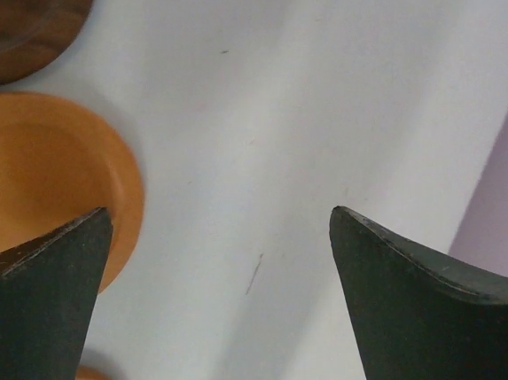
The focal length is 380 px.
Which way is the smooth orange-brown coaster at 13,160, left or right of the gripper jaws?
[A] right [B] left
[B]
What is the depth gap between the gripper fingertips and the smooth orange-brown coaster at 13,160, along the approach direction only in inches?
0.2 in
